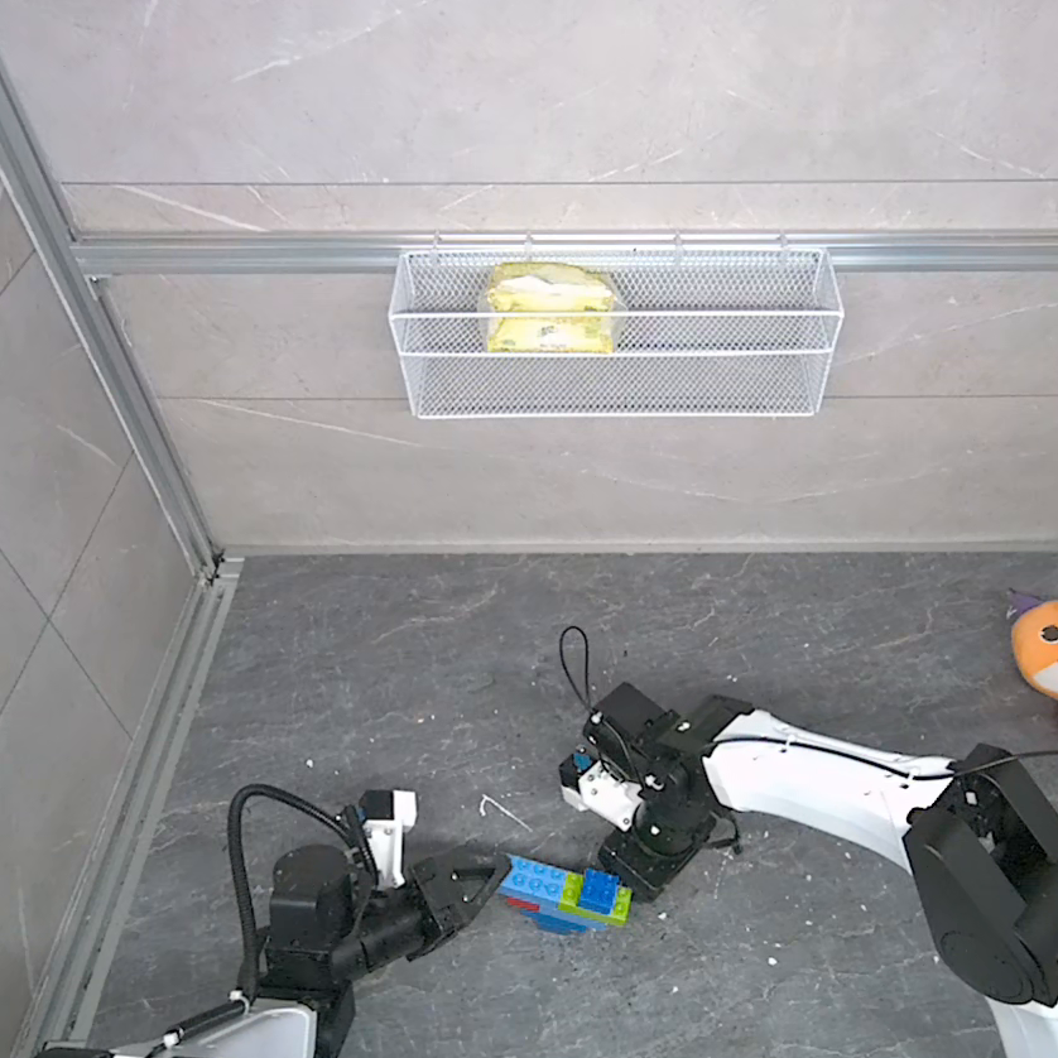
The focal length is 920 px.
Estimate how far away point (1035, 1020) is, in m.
0.56
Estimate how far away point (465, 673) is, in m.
1.11
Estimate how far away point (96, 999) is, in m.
0.87
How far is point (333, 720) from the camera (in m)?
1.07
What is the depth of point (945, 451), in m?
1.15
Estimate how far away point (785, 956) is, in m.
0.89
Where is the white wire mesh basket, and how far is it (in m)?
(475, 333), 0.907 m
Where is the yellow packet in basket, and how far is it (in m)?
(514, 287), 0.880 m
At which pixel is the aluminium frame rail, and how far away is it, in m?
(82, 243), 0.930 m
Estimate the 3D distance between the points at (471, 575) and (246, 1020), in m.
0.70
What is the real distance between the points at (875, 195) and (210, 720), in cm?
91.6
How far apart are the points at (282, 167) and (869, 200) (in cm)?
57.3
